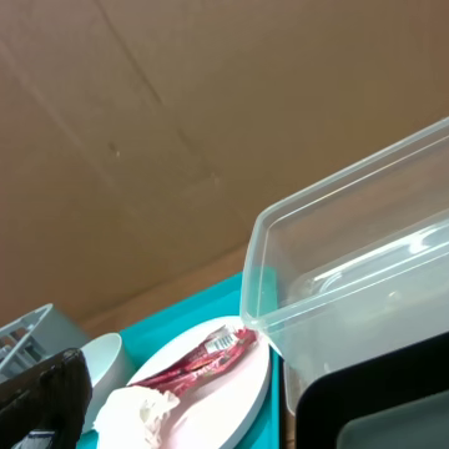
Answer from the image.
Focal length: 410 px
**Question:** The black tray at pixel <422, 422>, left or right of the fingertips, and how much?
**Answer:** right 8.9 centimeters

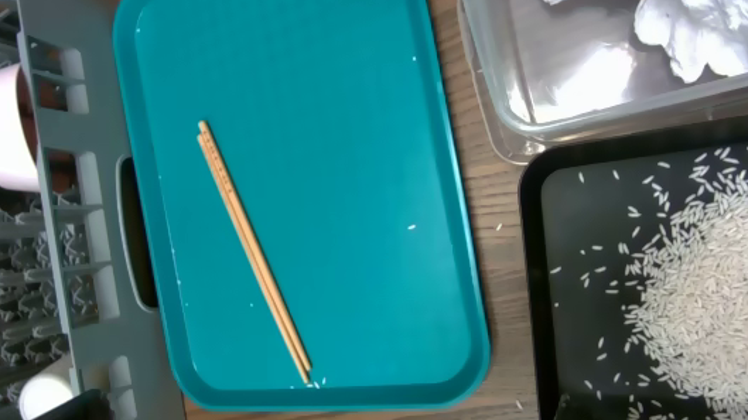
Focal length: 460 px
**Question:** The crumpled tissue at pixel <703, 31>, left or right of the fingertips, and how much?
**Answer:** right 19.8 centimeters

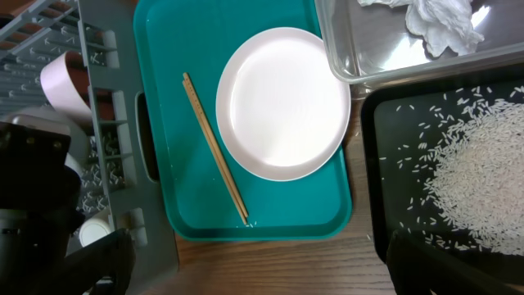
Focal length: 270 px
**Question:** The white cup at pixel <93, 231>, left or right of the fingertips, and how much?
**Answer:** left 24.8 centimeters

